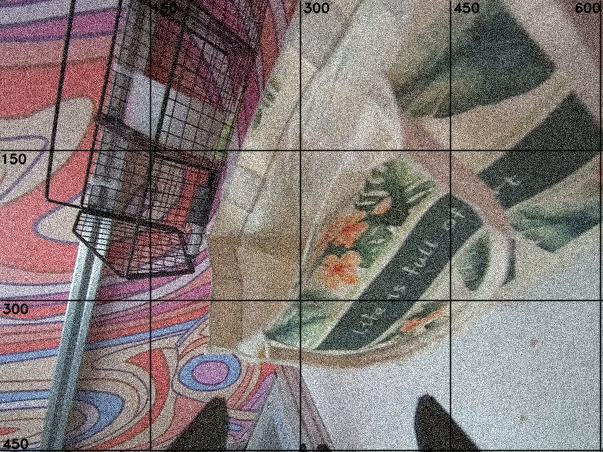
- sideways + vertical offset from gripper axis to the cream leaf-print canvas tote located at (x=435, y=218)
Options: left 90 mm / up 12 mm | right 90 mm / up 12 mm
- right 90 mm / up 12 mm
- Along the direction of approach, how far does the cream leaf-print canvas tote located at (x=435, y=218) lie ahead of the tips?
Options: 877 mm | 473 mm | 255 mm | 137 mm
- 137 mm
